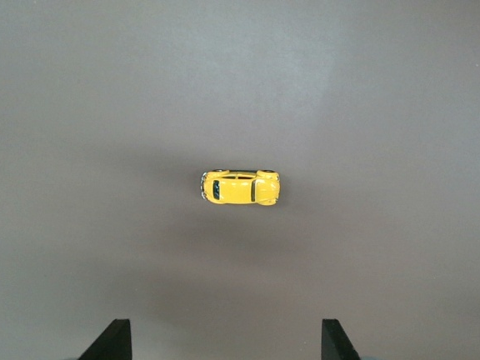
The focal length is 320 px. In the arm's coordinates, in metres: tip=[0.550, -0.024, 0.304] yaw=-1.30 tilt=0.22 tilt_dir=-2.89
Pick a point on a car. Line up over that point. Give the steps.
Car: pixel (240, 187)
Going straight down, the gripper lands at: (240, 187)
Gap right in the picture ≈ 0.000 m
Gap up in the picture ≈ 0.001 m
Picture right, in the arm's axes = (cos(yaw), sin(yaw)) = (cos(-1.30), sin(-1.30)) = (0.267, -0.964)
Picture up, in the arm's axes = (-sin(yaw), cos(yaw)) = (0.964, 0.267)
Move = gap right · picture right + gap up · picture up = 0.000 · (0.267, -0.964) + 0.001 · (0.964, 0.267) = (0.001, 0.000) m
Goal = tip + move = (0.550, -0.024) + (0.001, 0.000) = (0.551, -0.024) m
Length of the move = √(0.001² + 0.000²) = 0.001 m
Lined up to begin with (within 0.02 m)? 0.001 < 0.02, so yes
